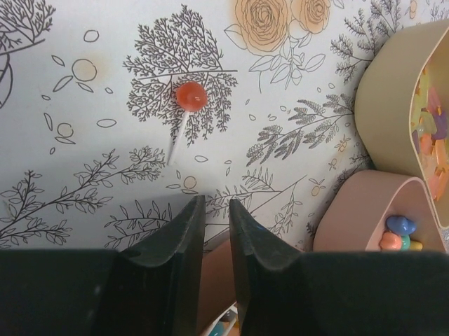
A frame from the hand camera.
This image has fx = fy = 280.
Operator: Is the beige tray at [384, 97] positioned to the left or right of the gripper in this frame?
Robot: Right.
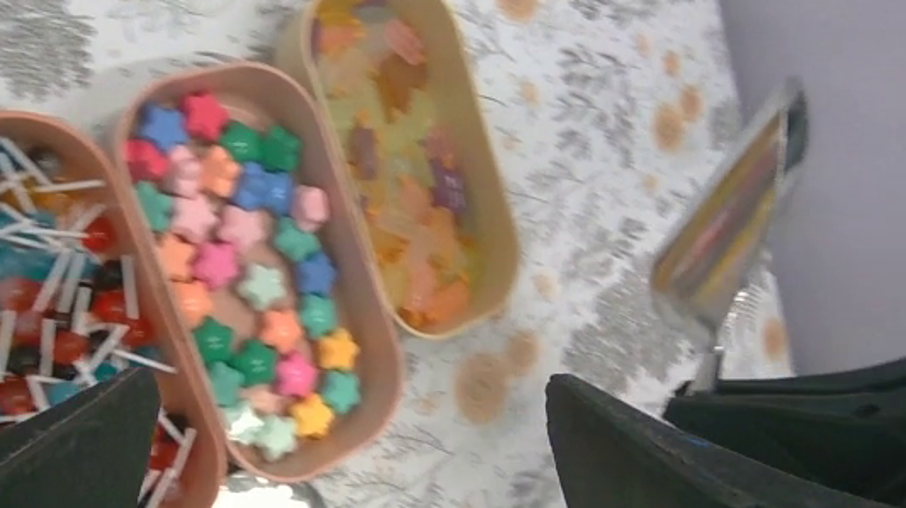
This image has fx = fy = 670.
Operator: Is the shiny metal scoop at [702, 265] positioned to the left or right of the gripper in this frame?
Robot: Right.
